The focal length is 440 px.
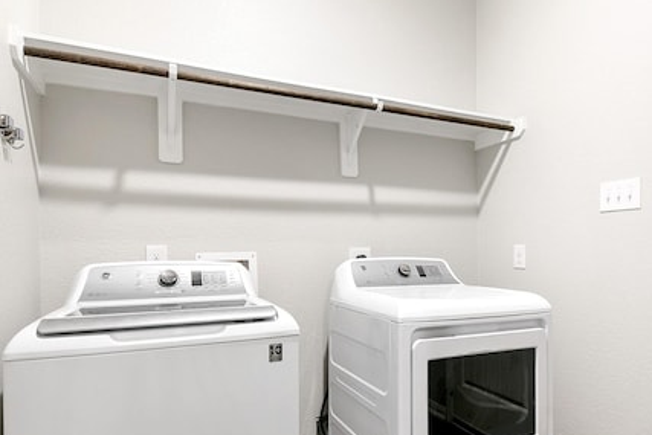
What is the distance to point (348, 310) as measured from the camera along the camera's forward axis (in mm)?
1697

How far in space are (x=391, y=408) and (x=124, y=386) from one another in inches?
29.8

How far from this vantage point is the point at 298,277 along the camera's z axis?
6.69 ft

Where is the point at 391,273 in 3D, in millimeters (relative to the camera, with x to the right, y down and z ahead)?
(296, 252, 1898)

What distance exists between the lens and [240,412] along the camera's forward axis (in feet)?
3.85

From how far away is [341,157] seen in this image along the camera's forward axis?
84.6 inches

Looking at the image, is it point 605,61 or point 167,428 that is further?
point 605,61

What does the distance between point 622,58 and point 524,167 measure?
0.61m

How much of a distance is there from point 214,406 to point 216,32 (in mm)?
1552

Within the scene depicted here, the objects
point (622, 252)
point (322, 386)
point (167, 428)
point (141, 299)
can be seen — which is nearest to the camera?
point (167, 428)

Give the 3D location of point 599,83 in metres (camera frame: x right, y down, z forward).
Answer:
(1.14, -0.55, 1.76)

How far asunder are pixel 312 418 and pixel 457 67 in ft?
6.58

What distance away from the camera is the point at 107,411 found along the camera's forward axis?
1.08m

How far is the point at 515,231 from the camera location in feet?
7.05

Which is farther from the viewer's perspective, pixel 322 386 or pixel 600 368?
pixel 322 386

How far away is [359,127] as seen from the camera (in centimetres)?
204

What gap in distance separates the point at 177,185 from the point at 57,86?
54cm

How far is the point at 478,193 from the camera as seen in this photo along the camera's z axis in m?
2.43

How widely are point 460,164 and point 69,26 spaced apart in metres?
1.86

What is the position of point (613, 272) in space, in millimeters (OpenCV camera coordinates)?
(1159, 222, 1655)

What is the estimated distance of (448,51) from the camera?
96.4 inches

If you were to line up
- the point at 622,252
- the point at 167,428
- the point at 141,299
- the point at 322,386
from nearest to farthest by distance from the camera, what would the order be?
the point at 167,428, the point at 141,299, the point at 622,252, the point at 322,386

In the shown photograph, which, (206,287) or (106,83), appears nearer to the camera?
(206,287)
